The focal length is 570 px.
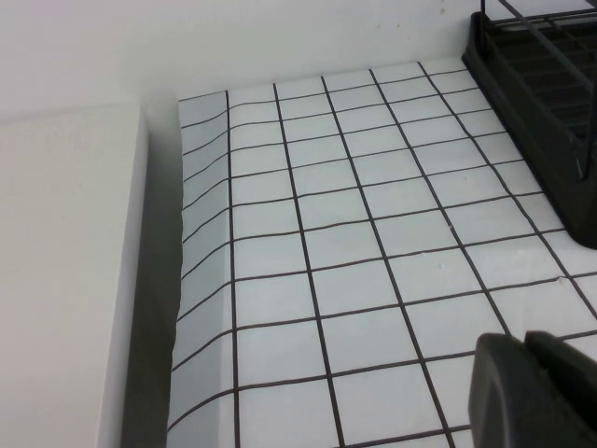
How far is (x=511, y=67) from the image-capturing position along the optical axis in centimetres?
46.2

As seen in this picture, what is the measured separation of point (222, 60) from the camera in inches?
21.40

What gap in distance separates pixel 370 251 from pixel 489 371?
0.833 ft

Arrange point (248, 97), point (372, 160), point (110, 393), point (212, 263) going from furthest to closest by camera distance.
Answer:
point (248, 97) > point (372, 160) > point (212, 263) > point (110, 393)

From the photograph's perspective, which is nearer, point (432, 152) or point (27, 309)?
point (27, 309)

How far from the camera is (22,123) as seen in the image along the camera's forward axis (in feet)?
1.793

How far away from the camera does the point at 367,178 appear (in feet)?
1.372

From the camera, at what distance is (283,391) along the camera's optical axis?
11.06 inches

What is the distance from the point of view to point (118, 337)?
1.084 feet

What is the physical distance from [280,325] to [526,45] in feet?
1.281

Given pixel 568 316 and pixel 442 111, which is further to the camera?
pixel 442 111

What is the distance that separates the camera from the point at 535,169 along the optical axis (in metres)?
0.399

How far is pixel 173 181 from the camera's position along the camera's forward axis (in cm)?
59.4

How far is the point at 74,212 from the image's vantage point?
0.423 meters

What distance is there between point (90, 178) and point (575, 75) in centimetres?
35.7

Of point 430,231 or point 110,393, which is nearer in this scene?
point 110,393

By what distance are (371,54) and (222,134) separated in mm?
175

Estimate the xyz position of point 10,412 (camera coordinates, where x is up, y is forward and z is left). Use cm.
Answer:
(-9.2, 28.9, 14.7)

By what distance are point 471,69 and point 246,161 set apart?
0.241 m

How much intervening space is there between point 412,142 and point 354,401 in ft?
0.797

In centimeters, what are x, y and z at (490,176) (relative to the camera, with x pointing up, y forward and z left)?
(3.7, 40.5, -13.5)

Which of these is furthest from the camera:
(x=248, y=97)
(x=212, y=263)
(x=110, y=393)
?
(x=248, y=97)

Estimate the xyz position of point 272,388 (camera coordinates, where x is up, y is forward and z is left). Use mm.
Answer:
(-79, 283, 14)
